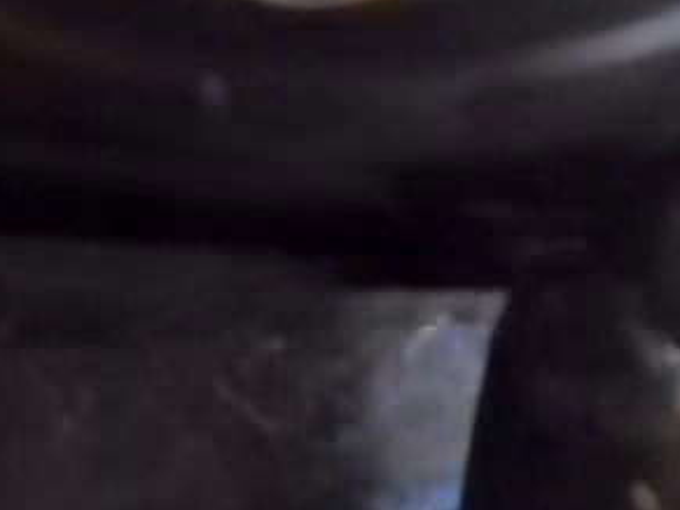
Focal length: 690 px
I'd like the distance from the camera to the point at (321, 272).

Around 2.6 in.

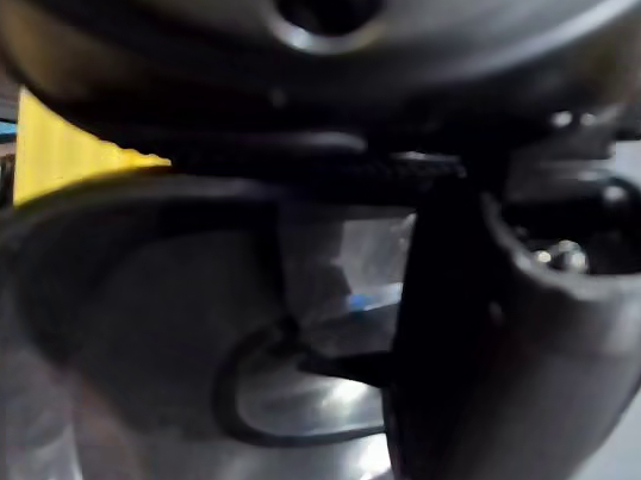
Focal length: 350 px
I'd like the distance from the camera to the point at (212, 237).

Around 3.1 in.

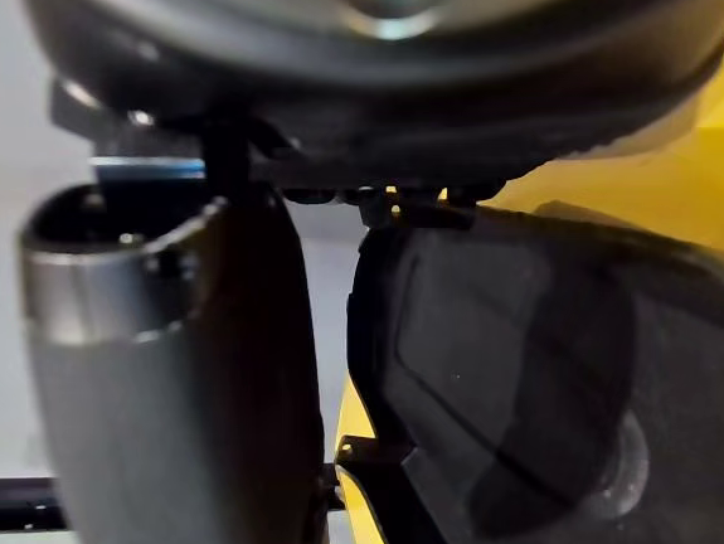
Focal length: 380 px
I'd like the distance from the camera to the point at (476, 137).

Around 2.4 in.

